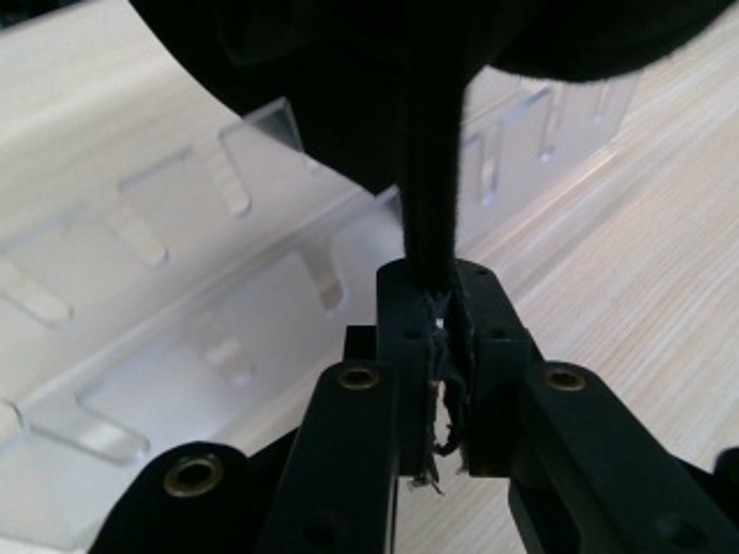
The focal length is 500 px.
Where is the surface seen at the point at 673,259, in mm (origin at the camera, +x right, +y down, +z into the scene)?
(136, -8, 218)

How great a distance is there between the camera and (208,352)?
0.471ft

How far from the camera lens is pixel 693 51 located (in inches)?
12.26

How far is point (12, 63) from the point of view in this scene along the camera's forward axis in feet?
1.185

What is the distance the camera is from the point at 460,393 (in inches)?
3.29

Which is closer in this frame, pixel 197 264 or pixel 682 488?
pixel 682 488

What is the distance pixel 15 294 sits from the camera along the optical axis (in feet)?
0.580

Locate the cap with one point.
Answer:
[409, 95]

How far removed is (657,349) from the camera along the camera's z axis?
0.193 metres

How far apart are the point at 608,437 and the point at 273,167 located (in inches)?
6.84

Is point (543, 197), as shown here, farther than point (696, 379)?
Yes

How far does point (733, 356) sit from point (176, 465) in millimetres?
209

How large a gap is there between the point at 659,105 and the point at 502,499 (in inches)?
9.55

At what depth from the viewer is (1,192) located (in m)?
0.279

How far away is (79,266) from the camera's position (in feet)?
0.574

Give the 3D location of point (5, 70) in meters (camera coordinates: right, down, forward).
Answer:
(-0.252, -0.143, 0.356)

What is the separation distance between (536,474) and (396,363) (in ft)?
0.088

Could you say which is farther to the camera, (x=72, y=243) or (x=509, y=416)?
(x=72, y=243)
